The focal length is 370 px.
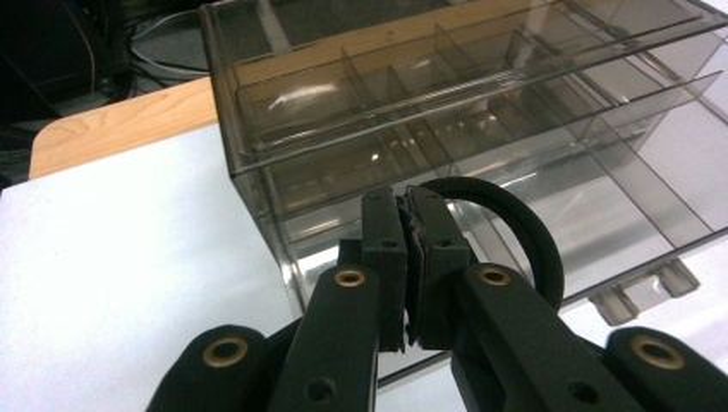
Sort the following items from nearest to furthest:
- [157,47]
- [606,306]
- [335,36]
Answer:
[606,306], [335,36], [157,47]

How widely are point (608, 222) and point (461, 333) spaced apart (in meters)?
0.207

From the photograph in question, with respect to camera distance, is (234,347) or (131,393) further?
(131,393)

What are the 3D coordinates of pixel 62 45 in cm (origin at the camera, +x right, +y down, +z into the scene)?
(-84.9, -45.4, 104.2)

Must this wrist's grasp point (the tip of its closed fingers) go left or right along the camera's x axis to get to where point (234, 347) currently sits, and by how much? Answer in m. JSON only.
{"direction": "left", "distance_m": 0.031}

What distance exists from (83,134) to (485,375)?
1.285ft

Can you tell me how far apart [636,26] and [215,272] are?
10.49 inches

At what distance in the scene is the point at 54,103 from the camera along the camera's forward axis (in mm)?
1139

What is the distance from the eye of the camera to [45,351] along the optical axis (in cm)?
20.7

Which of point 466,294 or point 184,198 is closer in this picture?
point 466,294

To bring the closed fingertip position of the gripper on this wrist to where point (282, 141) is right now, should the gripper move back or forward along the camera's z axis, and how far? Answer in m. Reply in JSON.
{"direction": "forward", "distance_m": 0.027}

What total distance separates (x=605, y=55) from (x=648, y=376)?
0.503 ft

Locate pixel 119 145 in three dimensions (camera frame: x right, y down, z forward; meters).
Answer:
(-0.213, -0.053, 0.322)

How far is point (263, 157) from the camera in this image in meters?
0.136

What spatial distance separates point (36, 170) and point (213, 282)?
21.5 cm

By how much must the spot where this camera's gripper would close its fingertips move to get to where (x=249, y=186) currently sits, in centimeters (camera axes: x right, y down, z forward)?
(-5.1, -1.5, 2.3)

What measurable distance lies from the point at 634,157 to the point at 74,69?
4.605 feet

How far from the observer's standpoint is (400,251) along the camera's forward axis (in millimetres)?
77

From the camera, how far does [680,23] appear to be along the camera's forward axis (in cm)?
17.1

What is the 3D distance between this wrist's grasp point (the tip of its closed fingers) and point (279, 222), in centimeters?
4.2

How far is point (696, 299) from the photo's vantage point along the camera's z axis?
0.204 meters

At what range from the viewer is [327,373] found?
0.051 meters

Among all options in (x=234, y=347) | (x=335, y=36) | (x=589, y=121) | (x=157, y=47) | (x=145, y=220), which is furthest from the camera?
(x=157, y=47)

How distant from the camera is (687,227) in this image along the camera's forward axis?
0.748ft

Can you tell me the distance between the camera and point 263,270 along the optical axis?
227 mm

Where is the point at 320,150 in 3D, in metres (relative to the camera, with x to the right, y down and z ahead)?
(-0.016, -0.021, 0.137)
